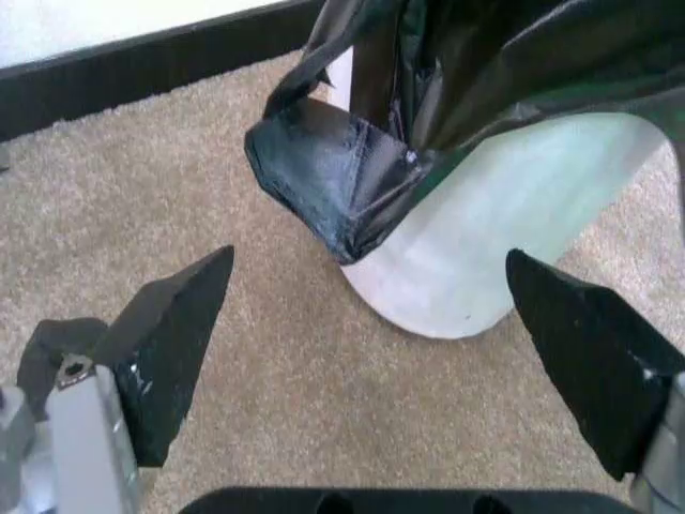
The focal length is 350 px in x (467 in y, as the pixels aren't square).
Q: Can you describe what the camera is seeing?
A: A white container with black plastic draped over it is on a beige carpet, near a dark strip along the base of a pale wall. Dark gripper fingers with grey mounts reach in from the left and right sides of the view.
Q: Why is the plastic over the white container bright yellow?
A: The plastic over the white container is actually black, not yellow.
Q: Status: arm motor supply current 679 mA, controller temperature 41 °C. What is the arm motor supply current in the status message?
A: The arm motor supply current is 679 mA.
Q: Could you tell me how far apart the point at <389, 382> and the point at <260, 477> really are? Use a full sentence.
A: The 3D distance between the point at <389, 382> and the point at <260, 477> comes to 112 mm.
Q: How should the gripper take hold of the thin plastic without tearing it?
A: Pinch a gathered fold of the plastic gently and lift it slowly, so the thin material doesn't stretch or rip.
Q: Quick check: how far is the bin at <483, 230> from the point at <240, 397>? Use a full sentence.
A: The segment joining the bin at <483, 230> and the point at <240, 397> has a length of 193 mm.
